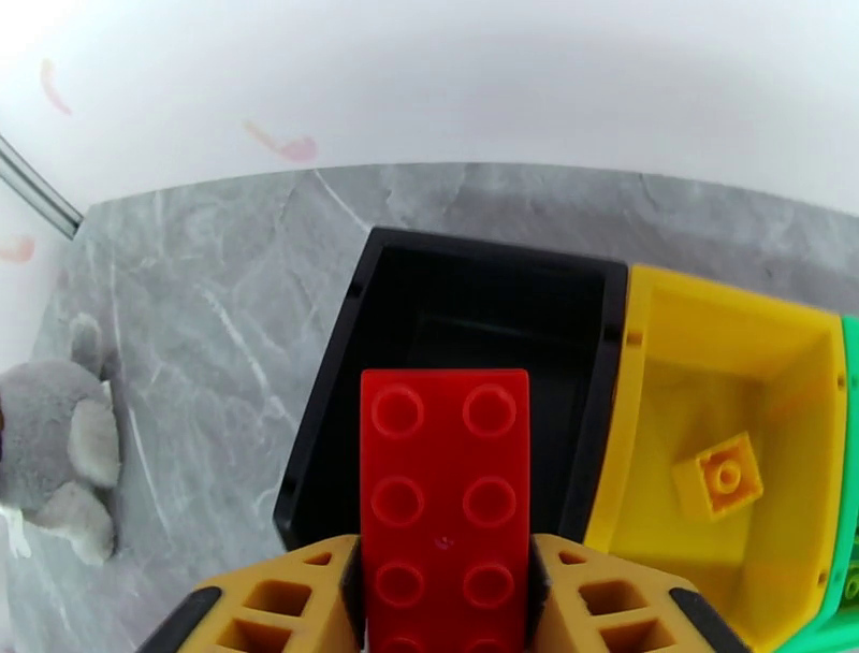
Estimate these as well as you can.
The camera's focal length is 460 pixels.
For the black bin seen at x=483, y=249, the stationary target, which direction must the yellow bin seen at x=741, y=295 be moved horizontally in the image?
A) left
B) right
A
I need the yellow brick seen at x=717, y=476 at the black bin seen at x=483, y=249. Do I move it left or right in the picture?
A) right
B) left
B
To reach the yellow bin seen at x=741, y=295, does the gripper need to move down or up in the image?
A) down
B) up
B
